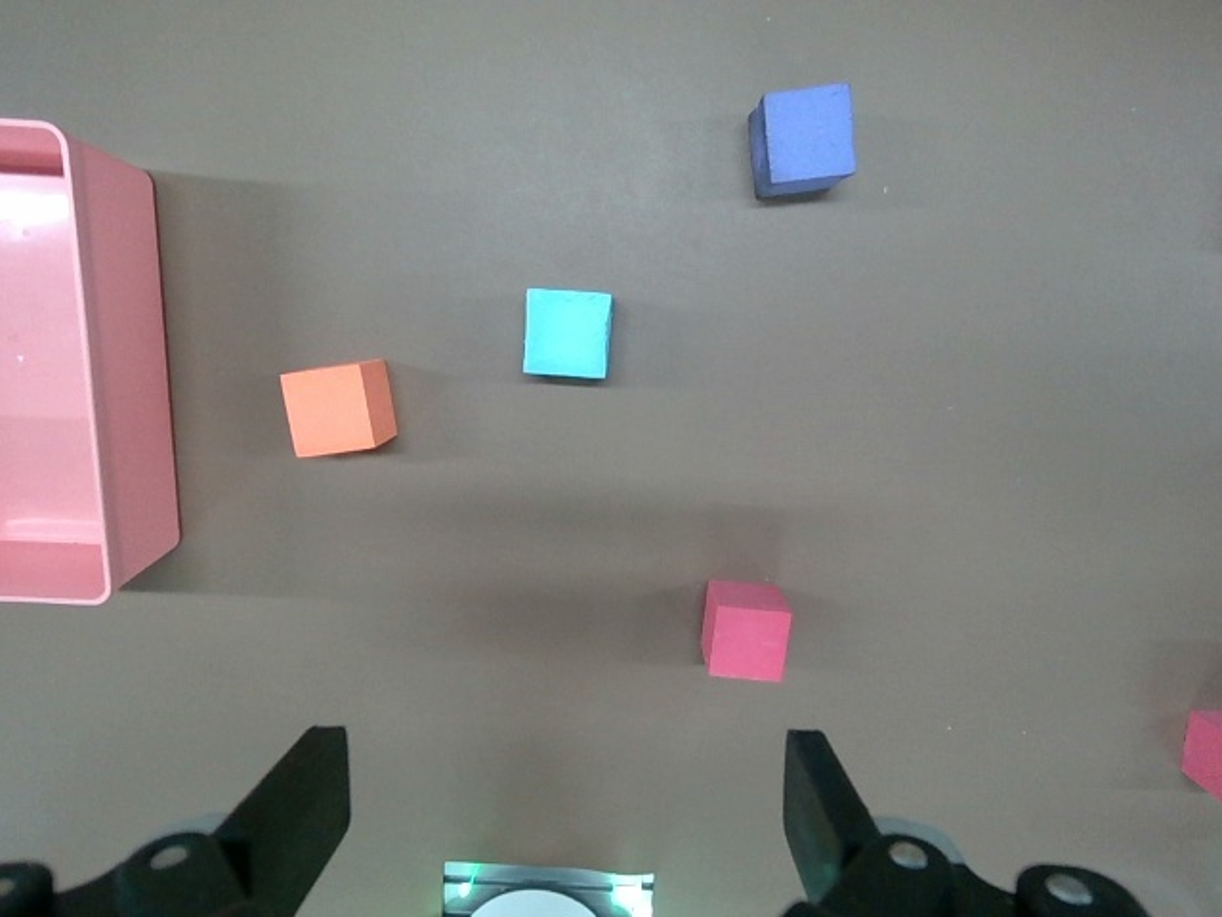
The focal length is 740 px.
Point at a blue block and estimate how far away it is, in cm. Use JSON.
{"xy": [566, 319], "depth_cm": 51.8}
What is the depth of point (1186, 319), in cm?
58.3
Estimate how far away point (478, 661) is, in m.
0.64
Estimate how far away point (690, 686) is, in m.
0.65
